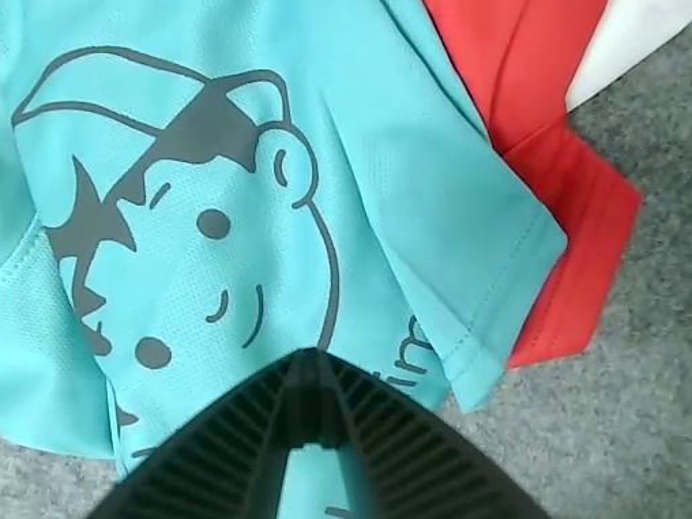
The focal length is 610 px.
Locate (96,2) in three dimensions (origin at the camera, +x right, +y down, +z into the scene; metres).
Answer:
(-0.075, -0.077, 0.186)

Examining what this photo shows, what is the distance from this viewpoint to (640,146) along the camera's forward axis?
0.214 m

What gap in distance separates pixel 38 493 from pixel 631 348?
0.241 metres

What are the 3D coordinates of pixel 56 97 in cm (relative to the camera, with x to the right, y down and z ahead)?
(-8.7, -4.9, 18.7)

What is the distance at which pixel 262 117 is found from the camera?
0.188m

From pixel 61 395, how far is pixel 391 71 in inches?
6.11

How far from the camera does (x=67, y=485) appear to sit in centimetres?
25.3

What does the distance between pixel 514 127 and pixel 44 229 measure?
15.8 cm

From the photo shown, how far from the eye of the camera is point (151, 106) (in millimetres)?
184

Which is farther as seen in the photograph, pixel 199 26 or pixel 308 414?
pixel 199 26

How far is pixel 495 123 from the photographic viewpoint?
0.195 metres

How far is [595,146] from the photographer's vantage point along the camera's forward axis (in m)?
0.216

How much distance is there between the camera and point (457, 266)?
0.192 meters

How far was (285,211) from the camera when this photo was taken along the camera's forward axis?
0.193 metres

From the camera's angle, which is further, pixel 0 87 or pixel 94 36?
pixel 0 87

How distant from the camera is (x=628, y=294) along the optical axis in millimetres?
221

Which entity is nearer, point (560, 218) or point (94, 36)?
point (94, 36)

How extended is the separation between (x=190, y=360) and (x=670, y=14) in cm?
18.5

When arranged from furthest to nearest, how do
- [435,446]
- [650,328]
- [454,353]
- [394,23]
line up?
[650,328] > [454,353] > [394,23] > [435,446]

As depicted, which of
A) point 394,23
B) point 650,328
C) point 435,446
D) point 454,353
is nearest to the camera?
point 435,446

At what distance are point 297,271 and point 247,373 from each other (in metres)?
0.035

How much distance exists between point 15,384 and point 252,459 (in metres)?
0.153

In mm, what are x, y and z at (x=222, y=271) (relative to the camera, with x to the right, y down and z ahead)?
(-37, 4, 185)
